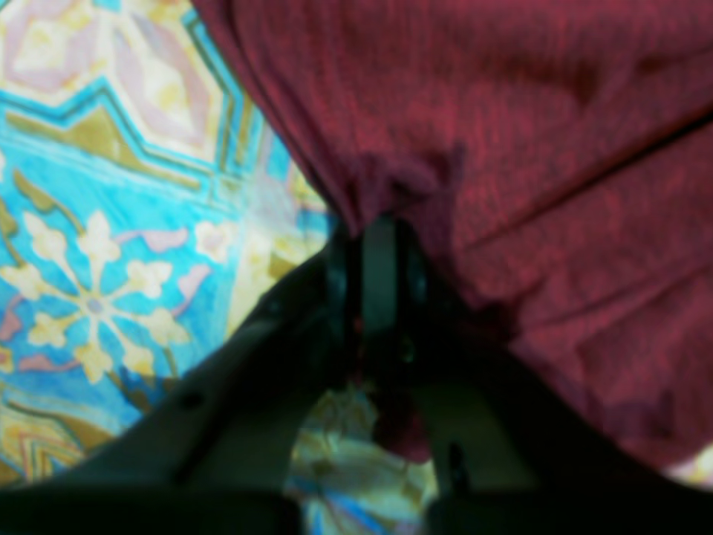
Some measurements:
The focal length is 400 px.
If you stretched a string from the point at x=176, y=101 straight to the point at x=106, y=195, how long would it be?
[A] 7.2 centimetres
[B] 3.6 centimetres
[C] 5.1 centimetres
B
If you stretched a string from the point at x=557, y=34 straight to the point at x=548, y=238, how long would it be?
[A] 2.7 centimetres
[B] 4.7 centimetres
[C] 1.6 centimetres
B
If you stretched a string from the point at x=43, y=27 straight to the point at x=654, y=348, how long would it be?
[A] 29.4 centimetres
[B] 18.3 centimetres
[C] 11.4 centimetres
B
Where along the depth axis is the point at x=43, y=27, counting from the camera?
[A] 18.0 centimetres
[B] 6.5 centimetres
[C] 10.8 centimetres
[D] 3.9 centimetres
C
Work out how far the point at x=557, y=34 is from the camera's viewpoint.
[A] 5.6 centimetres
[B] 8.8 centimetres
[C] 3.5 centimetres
B
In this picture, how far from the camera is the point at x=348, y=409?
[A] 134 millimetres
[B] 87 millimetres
A
